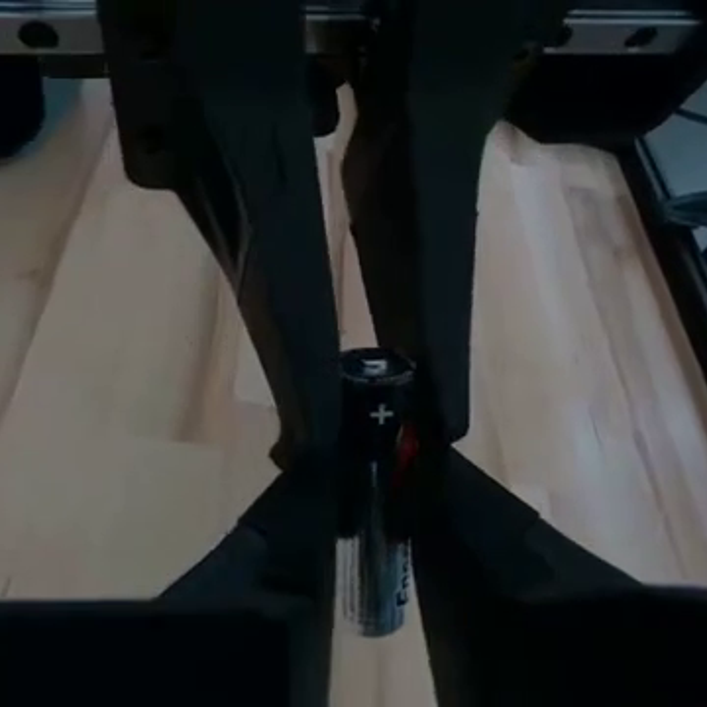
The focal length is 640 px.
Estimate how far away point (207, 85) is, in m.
0.09
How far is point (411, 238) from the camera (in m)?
0.10
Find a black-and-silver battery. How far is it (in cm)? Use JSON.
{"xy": [380, 442], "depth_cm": 9.8}
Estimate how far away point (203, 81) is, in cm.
9.4
